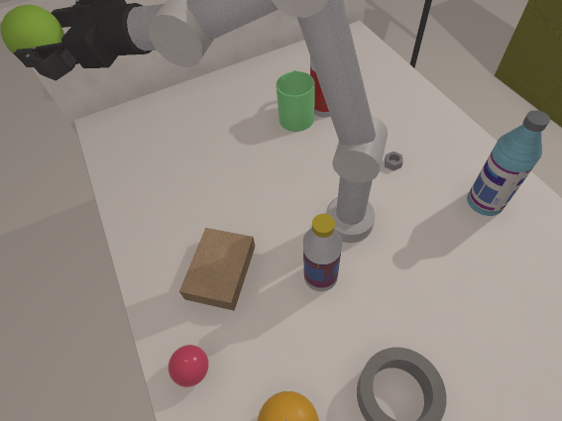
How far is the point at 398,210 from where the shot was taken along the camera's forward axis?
723 mm

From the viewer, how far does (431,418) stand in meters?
0.490

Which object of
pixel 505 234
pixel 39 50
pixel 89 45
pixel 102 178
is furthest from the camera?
pixel 102 178

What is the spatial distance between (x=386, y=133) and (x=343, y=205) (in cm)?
14.0

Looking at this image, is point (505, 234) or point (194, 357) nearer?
point (194, 357)

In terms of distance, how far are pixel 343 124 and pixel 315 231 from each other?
0.463 feet

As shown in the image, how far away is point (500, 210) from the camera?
0.695 metres

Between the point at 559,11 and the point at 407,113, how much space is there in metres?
1.312

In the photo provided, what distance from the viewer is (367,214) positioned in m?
0.681

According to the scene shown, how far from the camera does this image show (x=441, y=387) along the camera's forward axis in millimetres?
509

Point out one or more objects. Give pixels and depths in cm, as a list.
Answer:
- box (218,268): 64.0 cm
- nut (393,157): 78.6 cm
- mug (295,106): 79.5 cm

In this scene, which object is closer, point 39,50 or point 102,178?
point 39,50

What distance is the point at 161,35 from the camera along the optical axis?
1.439 ft

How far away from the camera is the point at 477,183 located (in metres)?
0.682

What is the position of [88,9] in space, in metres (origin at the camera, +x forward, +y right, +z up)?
(0.511, -0.246, 0.258)

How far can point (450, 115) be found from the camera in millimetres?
851

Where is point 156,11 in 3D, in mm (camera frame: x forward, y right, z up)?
(449, -141, 225)

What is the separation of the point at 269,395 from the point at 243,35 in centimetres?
79.0
